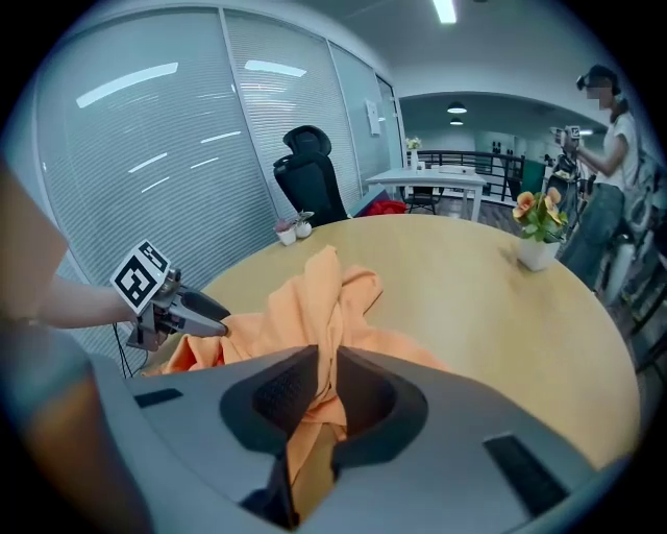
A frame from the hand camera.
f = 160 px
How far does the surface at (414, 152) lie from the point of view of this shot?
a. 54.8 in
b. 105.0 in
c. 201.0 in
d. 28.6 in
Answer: a
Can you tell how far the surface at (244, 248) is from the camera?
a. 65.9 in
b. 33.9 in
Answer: b
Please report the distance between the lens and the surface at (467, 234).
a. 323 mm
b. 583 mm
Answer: a
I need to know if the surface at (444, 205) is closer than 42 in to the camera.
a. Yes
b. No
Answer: b
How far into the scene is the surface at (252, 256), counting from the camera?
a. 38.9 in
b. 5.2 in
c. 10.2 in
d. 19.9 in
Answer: d
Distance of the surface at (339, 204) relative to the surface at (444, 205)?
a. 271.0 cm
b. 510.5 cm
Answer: a
